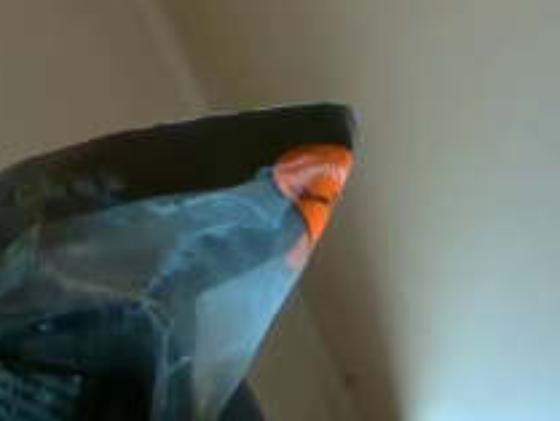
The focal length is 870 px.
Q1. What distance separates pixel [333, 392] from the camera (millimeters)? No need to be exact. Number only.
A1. 1074

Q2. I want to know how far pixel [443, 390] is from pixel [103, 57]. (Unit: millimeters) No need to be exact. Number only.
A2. 528

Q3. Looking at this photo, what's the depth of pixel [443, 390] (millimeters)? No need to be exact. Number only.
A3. 938

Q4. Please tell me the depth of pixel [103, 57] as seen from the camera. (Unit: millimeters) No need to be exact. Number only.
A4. 1015

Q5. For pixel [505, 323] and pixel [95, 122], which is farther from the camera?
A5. pixel [95, 122]

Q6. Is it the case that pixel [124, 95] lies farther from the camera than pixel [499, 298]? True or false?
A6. true

